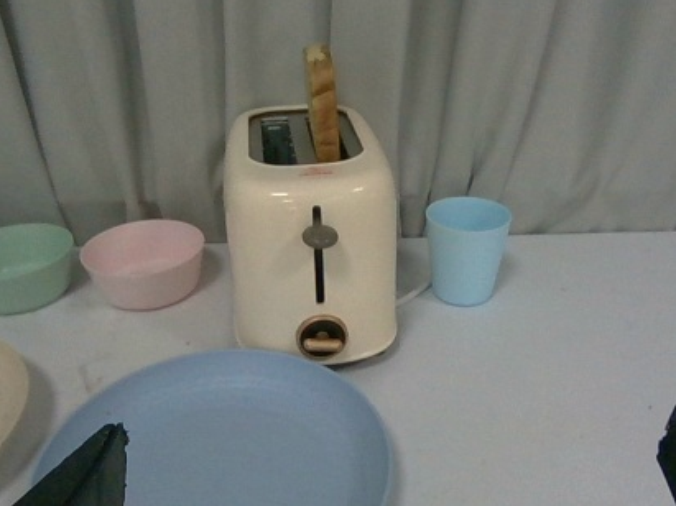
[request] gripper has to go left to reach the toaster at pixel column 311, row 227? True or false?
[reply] True.
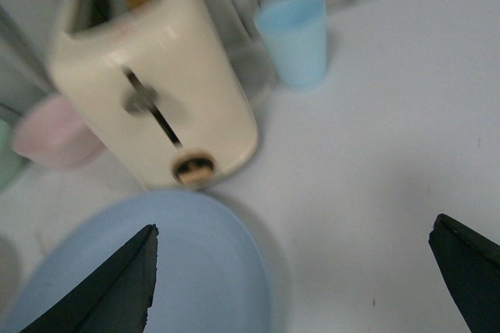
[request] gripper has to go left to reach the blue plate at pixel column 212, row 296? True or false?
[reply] True.
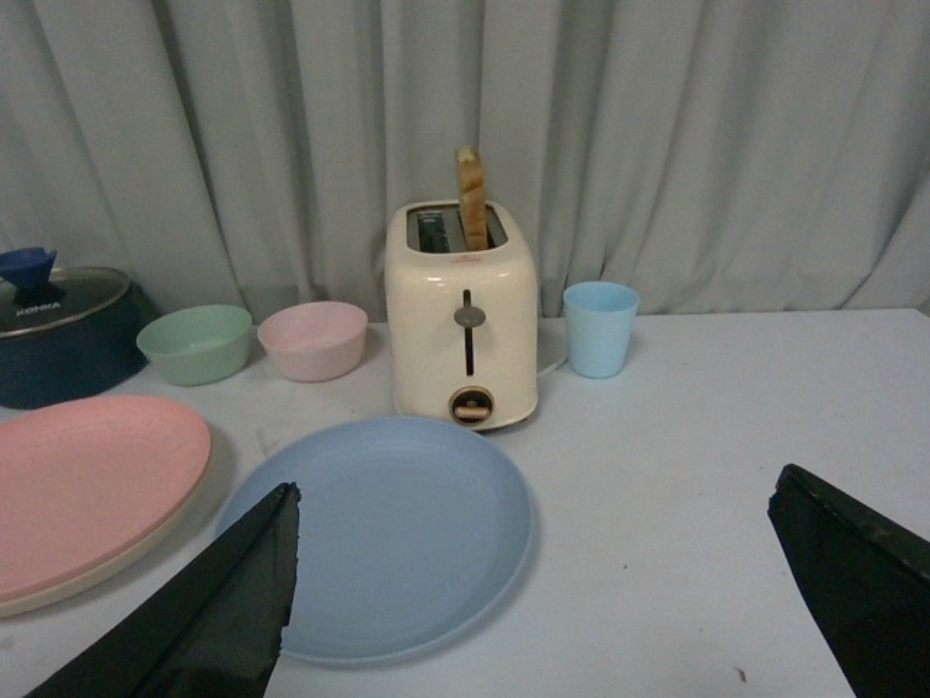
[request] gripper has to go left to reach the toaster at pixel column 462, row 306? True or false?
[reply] True.
